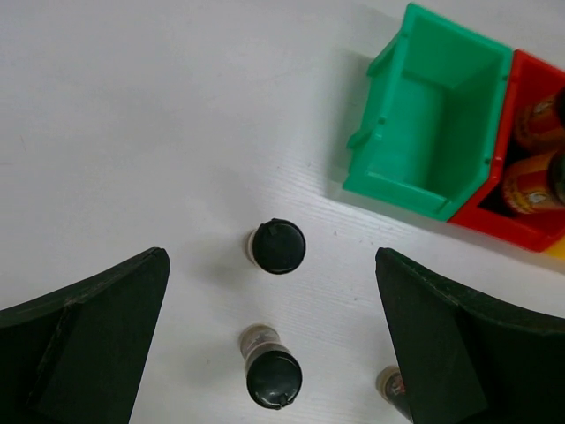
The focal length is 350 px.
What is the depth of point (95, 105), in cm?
33.8
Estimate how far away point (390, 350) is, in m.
0.370
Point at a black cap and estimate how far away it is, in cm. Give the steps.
Position in the image: (275, 373)
Opposite edges: (247, 380), (301, 380)
Apparent size = 301 - 247 = 54 px
Real size ≈ 3.9 cm
Depth = focal length · real size / apparent size = 350 · 3.9 / 54 = 25.3 cm
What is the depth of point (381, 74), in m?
0.353
